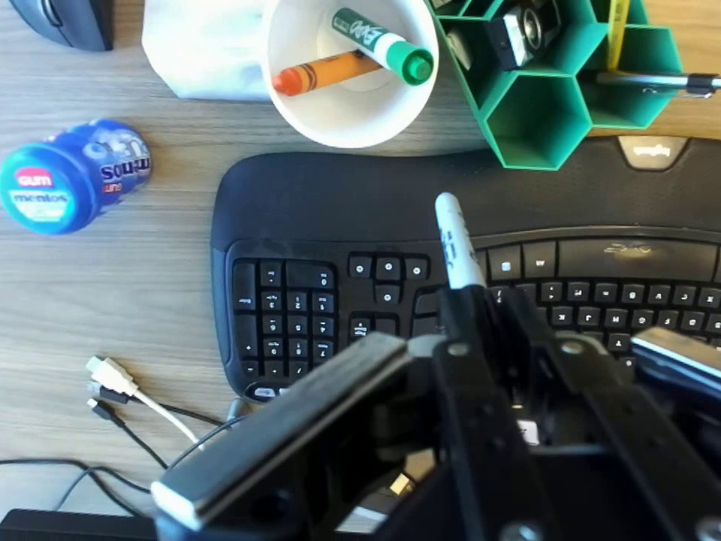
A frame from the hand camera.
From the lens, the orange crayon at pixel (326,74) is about 30.0 centimetres away.
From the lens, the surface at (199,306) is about 46.9 centimetres away.
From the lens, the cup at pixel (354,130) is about 30.6 centimetres away.
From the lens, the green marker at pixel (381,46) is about 28.9 centimetres away.
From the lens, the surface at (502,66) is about 30.7 centimetres away.
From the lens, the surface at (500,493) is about 7.5 centimetres away.
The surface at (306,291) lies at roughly 41.2 centimetres from the camera.
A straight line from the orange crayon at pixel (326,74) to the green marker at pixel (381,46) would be 3.3 centimetres long.
